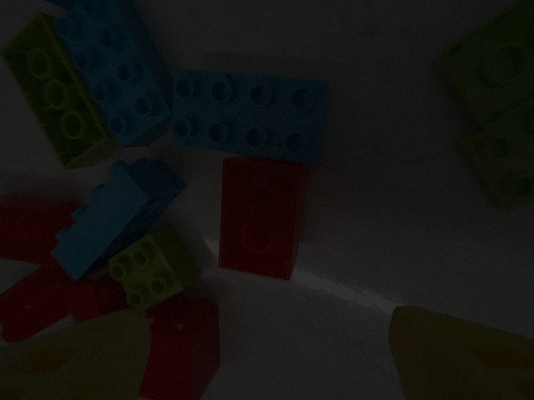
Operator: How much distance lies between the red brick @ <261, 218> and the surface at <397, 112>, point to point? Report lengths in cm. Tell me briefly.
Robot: About 7.0 cm apart.
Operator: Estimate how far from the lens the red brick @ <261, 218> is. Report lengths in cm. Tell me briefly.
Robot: 13.4 cm from the camera.
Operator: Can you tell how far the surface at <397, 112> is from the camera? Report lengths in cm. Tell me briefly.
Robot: I'd estimate 13.2 cm.
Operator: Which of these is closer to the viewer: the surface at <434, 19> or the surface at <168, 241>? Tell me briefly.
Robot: The nearer one is the surface at <434, 19>.
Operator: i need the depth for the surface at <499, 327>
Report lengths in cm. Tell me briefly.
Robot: It's 13.7 cm away.
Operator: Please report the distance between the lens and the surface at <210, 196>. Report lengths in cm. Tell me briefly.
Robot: Looks like 16.3 cm.
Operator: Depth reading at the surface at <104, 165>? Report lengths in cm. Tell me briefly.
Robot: The camera is 17.7 cm from the surface at <104, 165>.
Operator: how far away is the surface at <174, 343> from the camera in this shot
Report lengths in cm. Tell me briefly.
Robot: Looks like 14.8 cm.
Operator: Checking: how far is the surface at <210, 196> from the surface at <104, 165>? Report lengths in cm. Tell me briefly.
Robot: Straight line: 6.5 cm.
